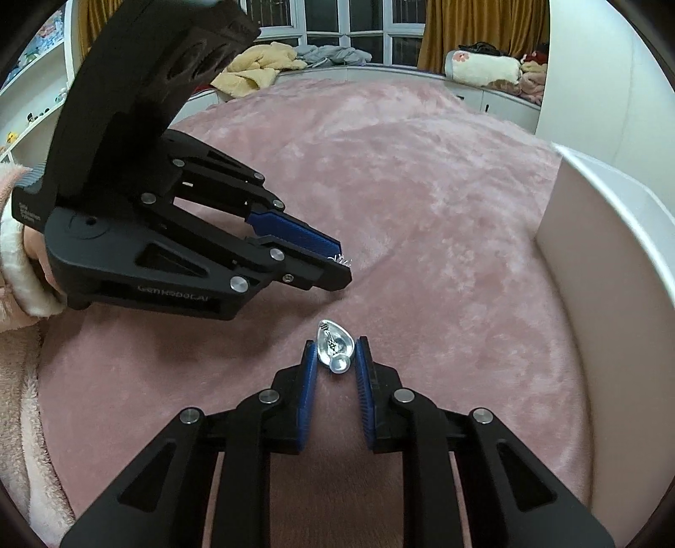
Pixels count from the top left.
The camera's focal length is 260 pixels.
| measured depth of pixel (383, 441) | 6.7 cm |
| pixel (240, 196) vs pixel (493, 278) nearer camera | pixel (240, 196) |
| depth order pixel (201, 162) vs pixel (427, 261) - farther | pixel (427, 261) |
